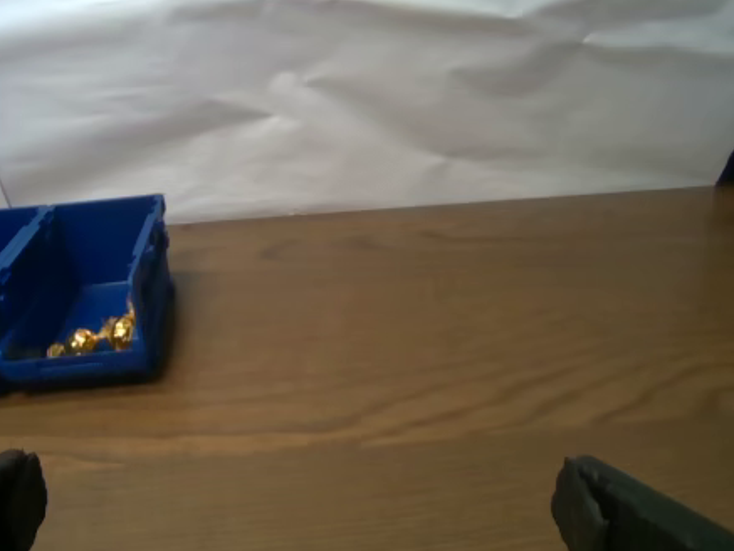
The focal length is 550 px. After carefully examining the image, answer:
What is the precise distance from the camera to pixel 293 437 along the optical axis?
12.88 inches

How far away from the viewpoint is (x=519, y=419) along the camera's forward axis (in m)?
0.346

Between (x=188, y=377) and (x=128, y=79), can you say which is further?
(x=128, y=79)

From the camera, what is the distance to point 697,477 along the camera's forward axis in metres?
0.311

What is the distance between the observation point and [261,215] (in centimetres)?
60.9

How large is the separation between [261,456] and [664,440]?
0.765 ft

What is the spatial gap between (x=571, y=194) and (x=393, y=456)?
1.501 ft

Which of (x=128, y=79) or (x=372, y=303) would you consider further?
(x=128, y=79)

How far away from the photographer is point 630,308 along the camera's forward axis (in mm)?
459

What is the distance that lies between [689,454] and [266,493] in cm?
23.7

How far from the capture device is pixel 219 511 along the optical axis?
280 mm

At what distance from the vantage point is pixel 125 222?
45.6 cm

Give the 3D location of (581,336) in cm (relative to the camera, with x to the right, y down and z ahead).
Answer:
(15.6, 4.5, 42.4)

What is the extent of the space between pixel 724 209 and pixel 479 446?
1.544ft

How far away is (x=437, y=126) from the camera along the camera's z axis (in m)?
0.590

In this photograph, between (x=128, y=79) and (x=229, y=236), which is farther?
(x=229, y=236)

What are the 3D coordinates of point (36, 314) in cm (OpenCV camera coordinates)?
(-24.5, 2.9, 38.1)

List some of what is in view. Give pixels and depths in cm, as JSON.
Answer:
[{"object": "white sheet", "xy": [356, 81], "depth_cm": 54.8}]
